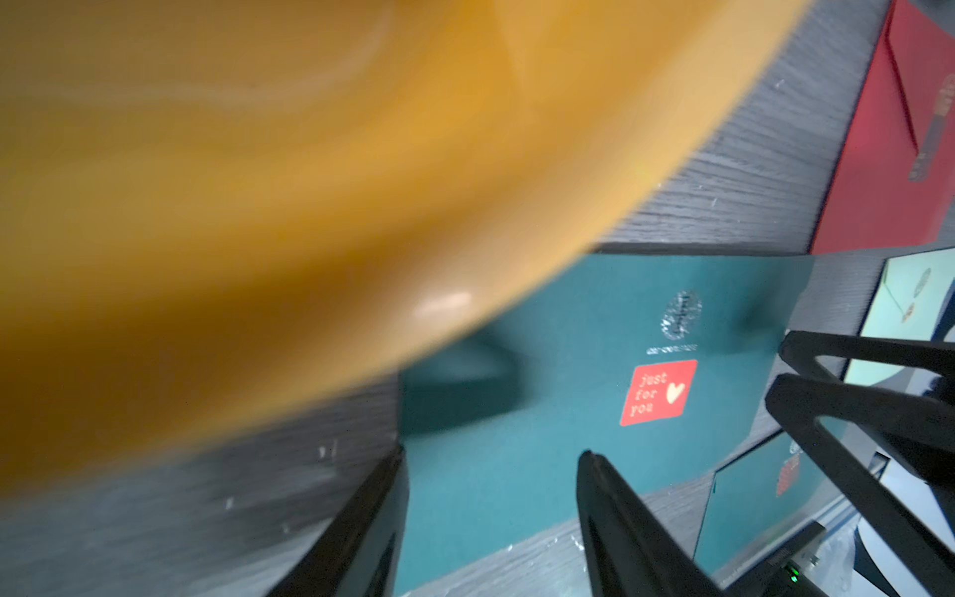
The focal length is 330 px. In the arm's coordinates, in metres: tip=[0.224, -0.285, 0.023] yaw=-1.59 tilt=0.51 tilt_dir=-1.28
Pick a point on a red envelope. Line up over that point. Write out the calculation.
Red envelope: at (863, 214)
Spot straight below the gripper: (471, 456)
Error right in the picture ≈ 0.243 m
Error up in the picture ≈ 0.055 m
Picture right, in the arm's axes = (cos(yaw), sin(yaw)) = (cos(-1.59), sin(-1.59)) = (-0.019, -1.000)
Picture up, in the arm's axes = (-sin(yaw), cos(yaw)) = (1.000, -0.019)
Move = error right × picture right + error up × picture up = 0.243 × (-0.019, -1.000) + 0.055 × (1.000, -0.019) = (0.050, -0.244) m
New position = tip + move = (0.224, -0.285) + (0.050, -0.244) = (0.274, -0.529) m
Distance to move = √(0.050² + (-0.244)²) = 0.249 m
Lined up before the move (within 0.02 m)? 0.249 ≥ 0.02, so no
